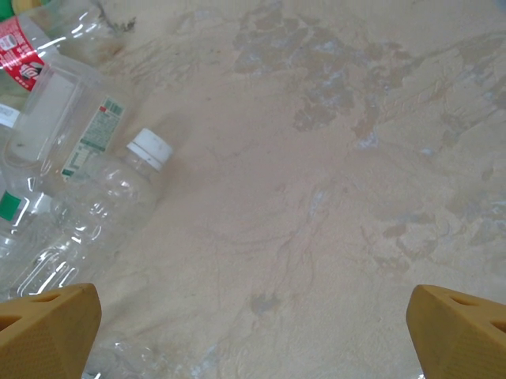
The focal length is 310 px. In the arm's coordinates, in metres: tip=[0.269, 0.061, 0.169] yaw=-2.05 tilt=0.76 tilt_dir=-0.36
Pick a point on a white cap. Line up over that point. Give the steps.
White cap: pixel (146, 145)
Where the gripper would land: (277, 287)
Offset right in the image ≈ -0.096 m
Offset up in the image ≈ 0.104 m
Image right, in the arm's axes = (cos(yaw), sin(yaw)) = (cos(-2.05), sin(-2.05)) = (-0.461, -0.887)
Image up, in the arm's axes = (-sin(yaw), cos(yaw)) = (0.887, -0.461)
Move = offset right × image right + offset up × image up = -0.096 × (-0.461, -0.887) + 0.104 × (0.887, -0.461) = (0.137, 0.037) m
Goal = tip + move = (0.269, 0.061) + (0.137, 0.037) = (0.406, 0.098) m
Length of the move = √(0.137² + 0.037²) = 0.142 m
Already lined up (within 0.02 m)? 0.142 ≥ 0.02, so no
